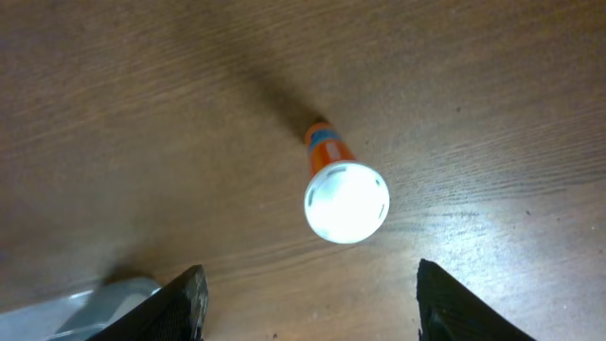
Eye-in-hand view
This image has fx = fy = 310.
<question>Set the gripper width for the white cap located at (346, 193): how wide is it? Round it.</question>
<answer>Roughly 3 centimeters.</answer>
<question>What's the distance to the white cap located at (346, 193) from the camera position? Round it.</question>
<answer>Roughly 12 centimeters.</answer>
